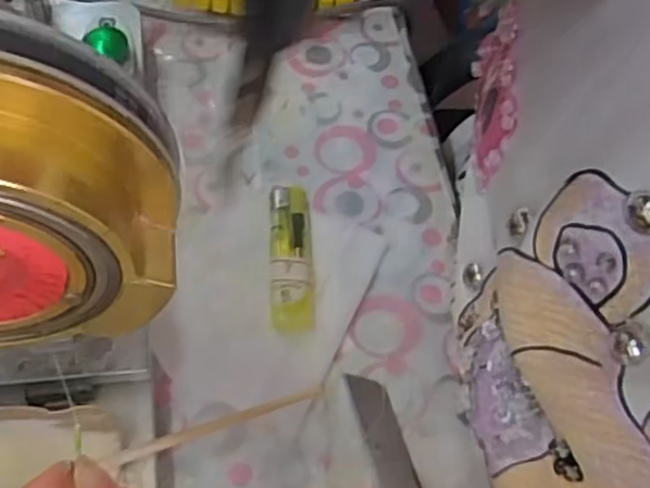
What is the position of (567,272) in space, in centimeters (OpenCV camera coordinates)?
(8.1, 1.0, 25.3)

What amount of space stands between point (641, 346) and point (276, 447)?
0.161m

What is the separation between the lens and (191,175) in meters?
0.395

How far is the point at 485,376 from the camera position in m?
0.317

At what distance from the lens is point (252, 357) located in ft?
1.116

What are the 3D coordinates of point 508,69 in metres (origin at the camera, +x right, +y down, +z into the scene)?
(0.067, -0.064, 0.276)

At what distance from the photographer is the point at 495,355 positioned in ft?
1.044

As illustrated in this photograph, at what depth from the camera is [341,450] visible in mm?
327

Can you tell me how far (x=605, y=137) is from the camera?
0.757 feet

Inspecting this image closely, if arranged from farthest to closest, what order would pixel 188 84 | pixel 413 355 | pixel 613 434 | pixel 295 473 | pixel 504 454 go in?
pixel 188 84 → pixel 413 355 → pixel 295 473 → pixel 504 454 → pixel 613 434

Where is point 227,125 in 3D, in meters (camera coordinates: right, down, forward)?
(-0.055, -0.067, 0.421)

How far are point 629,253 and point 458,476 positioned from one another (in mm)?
136

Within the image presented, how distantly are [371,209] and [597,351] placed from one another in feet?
0.555

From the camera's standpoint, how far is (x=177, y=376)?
340mm

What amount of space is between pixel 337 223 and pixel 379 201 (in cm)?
2.8

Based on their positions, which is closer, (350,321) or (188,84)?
(350,321)

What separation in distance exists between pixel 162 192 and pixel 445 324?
190mm

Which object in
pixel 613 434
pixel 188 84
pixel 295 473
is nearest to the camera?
pixel 613 434

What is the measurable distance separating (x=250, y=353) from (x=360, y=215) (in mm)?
99

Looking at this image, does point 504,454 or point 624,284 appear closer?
point 624,284

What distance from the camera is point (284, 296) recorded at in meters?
0.353

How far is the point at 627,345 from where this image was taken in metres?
0.239

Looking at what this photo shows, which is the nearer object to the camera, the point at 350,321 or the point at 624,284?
the point at 624,284
